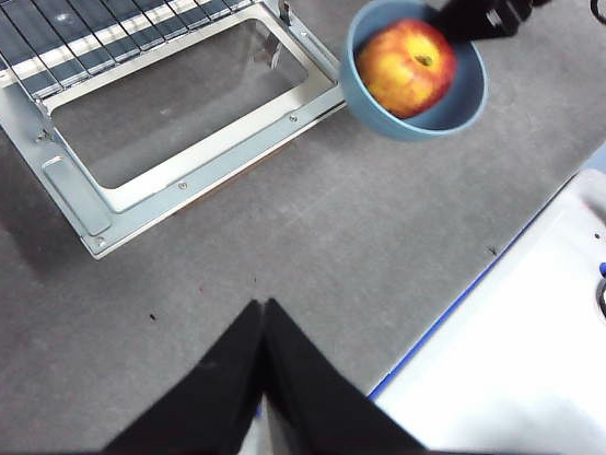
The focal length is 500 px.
For the apple, what's the left/right correction for the gripper (centimetres)? Answer in a sentence.

That's 11.5 cm to the right.

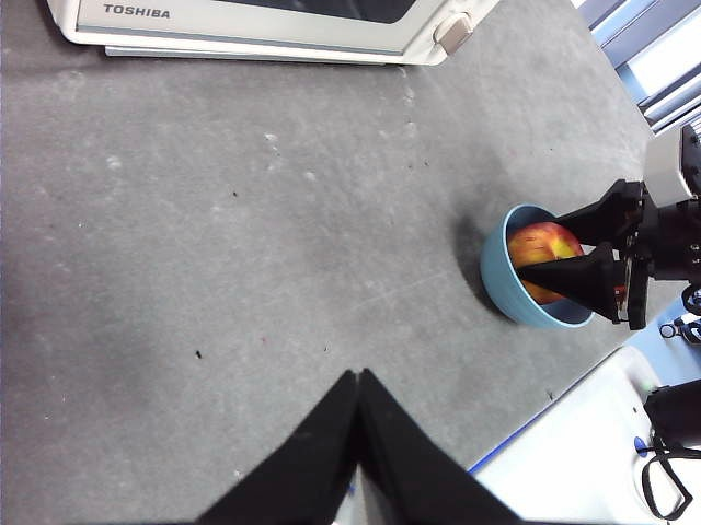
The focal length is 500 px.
For the blue bowl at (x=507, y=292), what's the left/right correction for the gripper (centimetres)? Answer in a sentence.

That's 12.8 cm to the right.

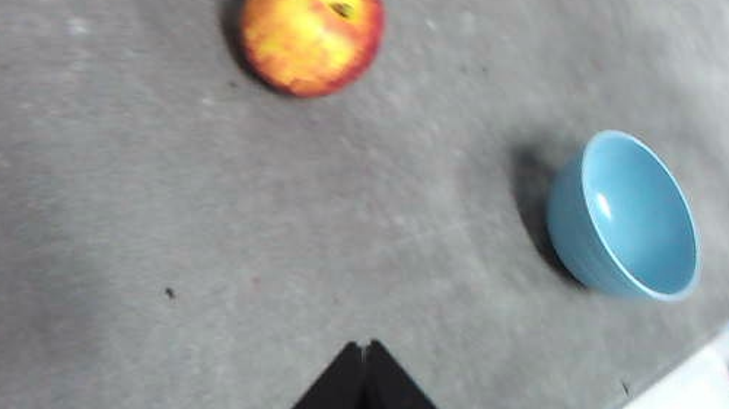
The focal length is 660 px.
For the blue bowl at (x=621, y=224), what's the left/right correction for the gripper (centimetres)? Answer in a sentence.

That's 19.4 cm to the right.

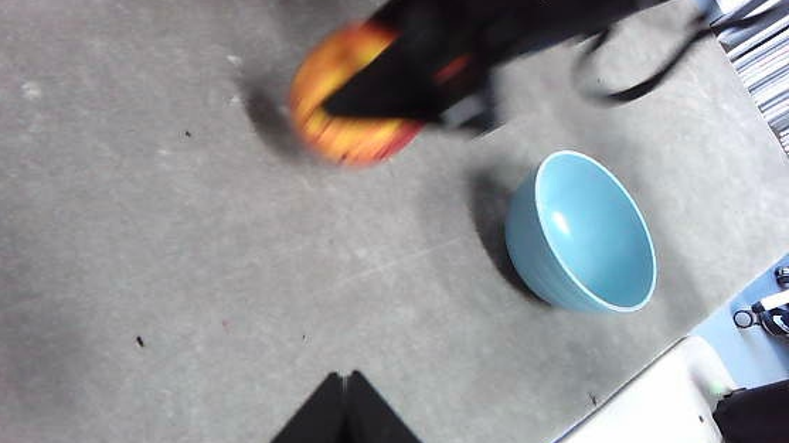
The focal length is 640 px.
For the blue bowl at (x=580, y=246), what's the left/right correction for the gripper (centimetres)? Answer in a sentence.

That's 18.3 cm to the right.

